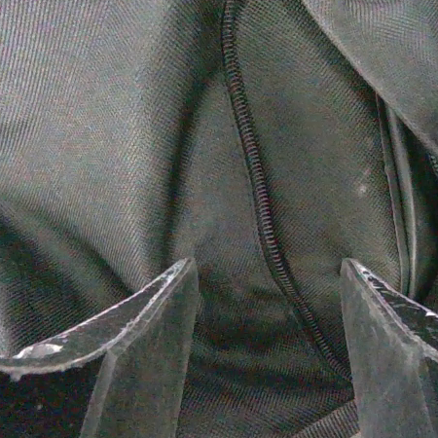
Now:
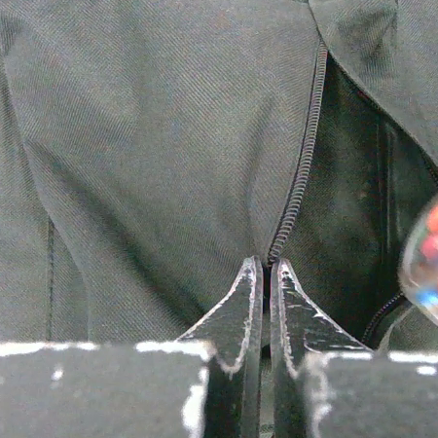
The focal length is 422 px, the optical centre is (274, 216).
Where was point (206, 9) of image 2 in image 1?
out of view
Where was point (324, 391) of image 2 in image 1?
on the gripper
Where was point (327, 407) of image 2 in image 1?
on the gripper
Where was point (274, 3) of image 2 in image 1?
out of view
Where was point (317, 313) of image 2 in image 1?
on the gripper
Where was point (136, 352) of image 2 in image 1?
moved
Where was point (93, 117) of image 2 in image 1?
out of view
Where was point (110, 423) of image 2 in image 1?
on the gripper
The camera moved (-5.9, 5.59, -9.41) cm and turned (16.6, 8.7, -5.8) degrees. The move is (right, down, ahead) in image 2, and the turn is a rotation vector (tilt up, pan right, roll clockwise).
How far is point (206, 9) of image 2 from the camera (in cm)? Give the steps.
Same point in image 1: out of view, so can't triangulate
Depth ≈ 21.5 cm
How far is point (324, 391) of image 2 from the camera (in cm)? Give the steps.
Same point in image 1: it moves with the camera, so can't triangulate
Depth ≈ 3.3 cm
